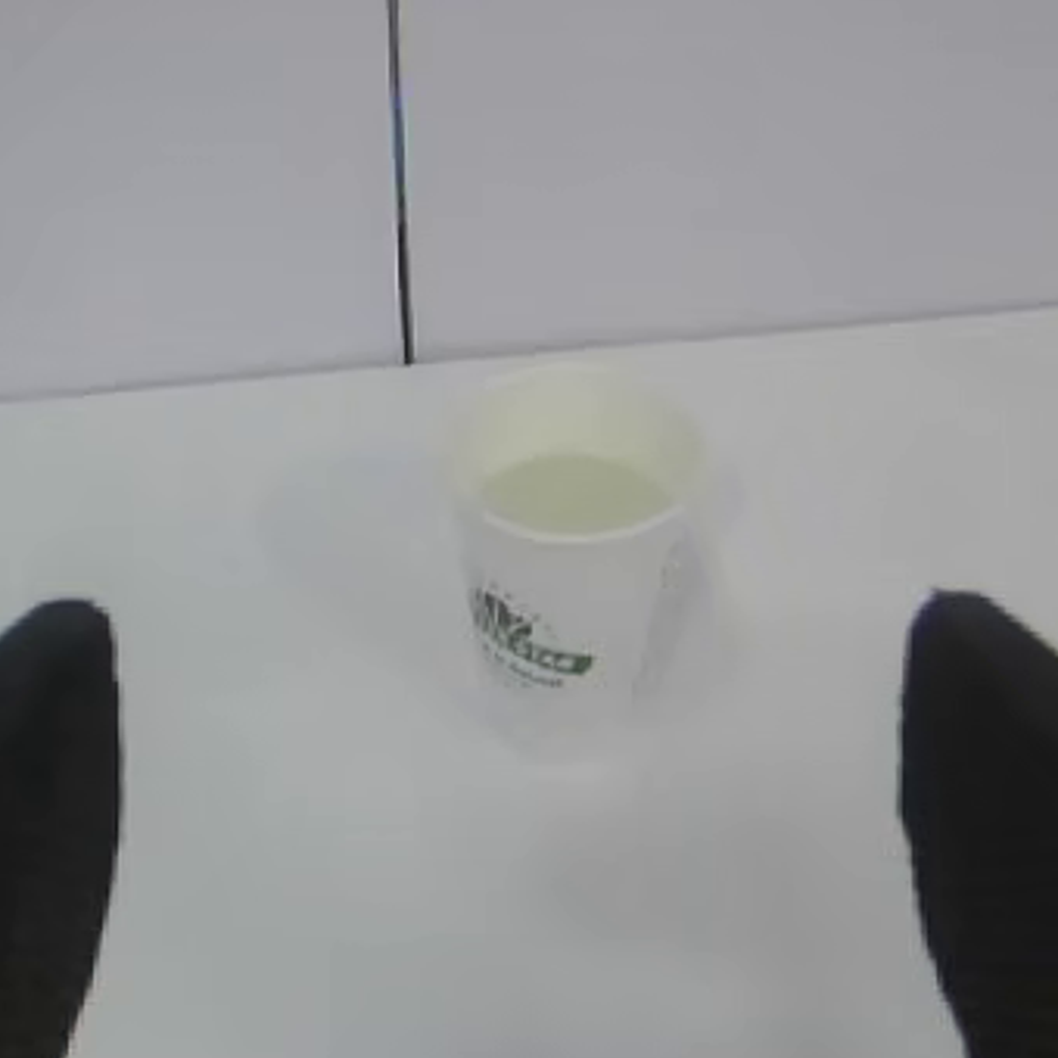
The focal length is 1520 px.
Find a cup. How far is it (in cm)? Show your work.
Location: (561, 437)
Opposite edges: (575, 365), (575, 748)
Size in pixels = 748 − 365 = 383 px
True size ≈ 11.8 cm
Distance = focal length × true size ÷ size in pixels = 1520 × 11.8 ÷ 383 = 46.8 cm
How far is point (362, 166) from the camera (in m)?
0.574
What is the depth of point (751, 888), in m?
0.403
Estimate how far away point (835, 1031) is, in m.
0.369
